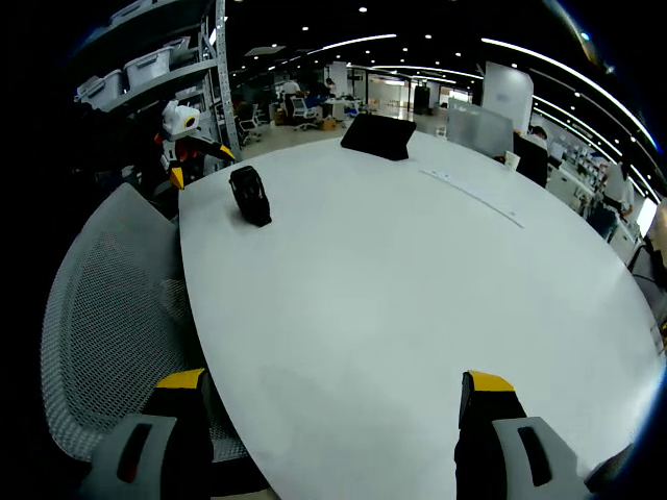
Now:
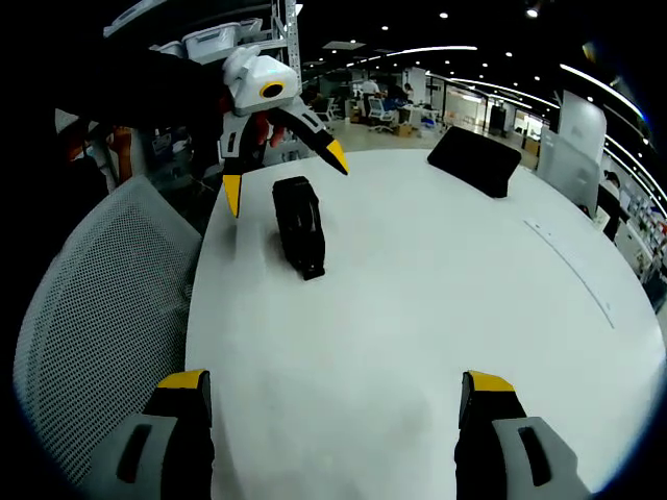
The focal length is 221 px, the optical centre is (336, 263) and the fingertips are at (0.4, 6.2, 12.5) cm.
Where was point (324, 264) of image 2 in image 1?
[271, 214]
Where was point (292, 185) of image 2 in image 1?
[245, 170]
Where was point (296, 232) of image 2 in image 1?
[250, 200]
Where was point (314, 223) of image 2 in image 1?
[260, 192]
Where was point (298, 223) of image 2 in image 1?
[251, 191]
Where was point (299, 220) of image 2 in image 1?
[251, 189]
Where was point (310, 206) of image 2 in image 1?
[257, 182]
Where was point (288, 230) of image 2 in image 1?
[244, 198]
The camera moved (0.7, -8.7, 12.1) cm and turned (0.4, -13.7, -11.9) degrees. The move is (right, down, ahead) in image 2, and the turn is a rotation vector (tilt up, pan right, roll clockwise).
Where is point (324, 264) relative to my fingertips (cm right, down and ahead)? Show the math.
Same point in image 1: (271, 214)
Lens distortion: too large to triangulate
Estimated depth ≈ 24.5 cm
Right of the camera = (x - centre x) · depth / focal length = (324 - 336) · 24.5 / 221 = -1.3 cm
Down from the camera = (y - centre y) · depth / focal length = (264 - 263) · 24.5 / 221 = 0.1 cm
Offset = (right, down, depth) - fingertips = (-1.3, 0.1, 24.5) - (0.4, 6.2, 12.5) = (-1.7, -6.1, 12.0) cm
Between the fingers? no
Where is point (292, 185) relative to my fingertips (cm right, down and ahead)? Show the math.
Same point in image 1: (245, 170)
Lens distortion: too large to triangulate
Estimated depth ≈ 23.7 cm
Right of the camera ≈ -5.1 cm
Down from the camera ≈ -8.9 cm
Offset = (right, down, depth) - fingertips = (-5.1, -8.9, 23.7) - (0.4, 6.2, 12.5) = (-5.5, -15.1, 11.2) cm
Between the fingers? no
